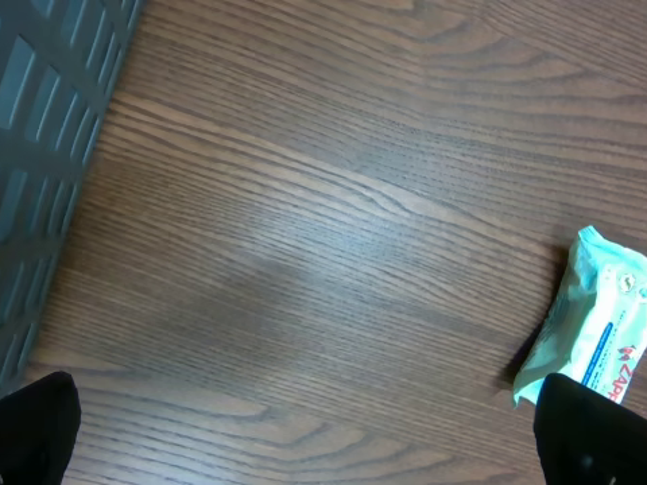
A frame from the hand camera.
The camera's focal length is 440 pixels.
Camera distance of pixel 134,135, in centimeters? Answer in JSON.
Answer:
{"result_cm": 26.6}
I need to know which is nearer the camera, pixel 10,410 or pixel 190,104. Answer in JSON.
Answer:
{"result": "pixel 10,410"}
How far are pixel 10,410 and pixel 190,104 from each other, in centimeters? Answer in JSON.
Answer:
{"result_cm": 23.3}
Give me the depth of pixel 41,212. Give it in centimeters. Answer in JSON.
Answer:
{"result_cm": 19.2}
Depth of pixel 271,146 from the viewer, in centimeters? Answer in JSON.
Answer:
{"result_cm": 28.0}
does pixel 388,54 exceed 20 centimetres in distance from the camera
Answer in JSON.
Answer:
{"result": true}
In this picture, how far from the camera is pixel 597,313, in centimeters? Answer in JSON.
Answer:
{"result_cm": 28.2}
